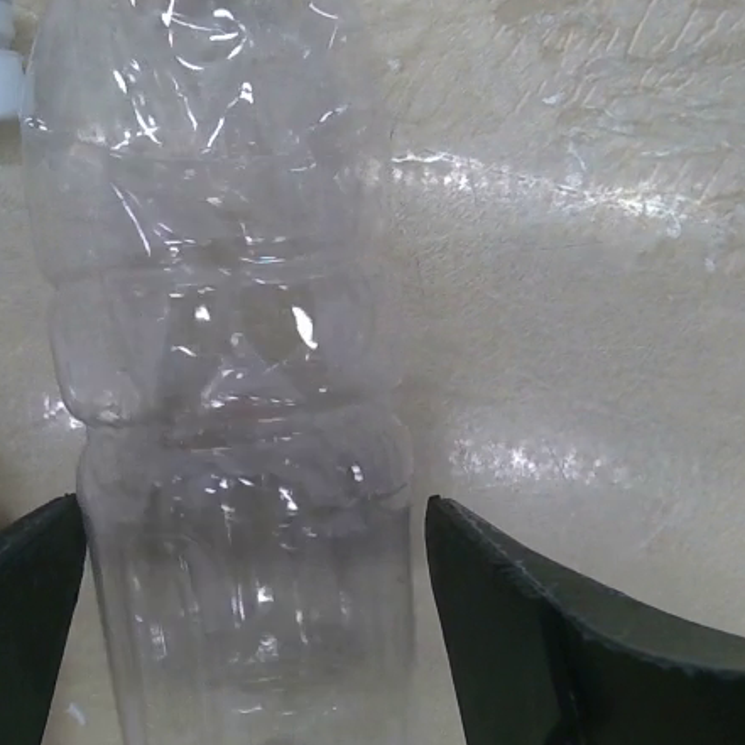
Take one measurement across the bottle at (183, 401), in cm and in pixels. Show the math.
True span ≈ 7.8 cm
Edges: (70, 409), (392, 387)
Span in the image = sqrt((392 - 70)^2 + (409 - 387)^2) = 323 px
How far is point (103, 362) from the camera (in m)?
0.15
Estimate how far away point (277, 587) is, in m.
0.16
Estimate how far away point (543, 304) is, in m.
0.15
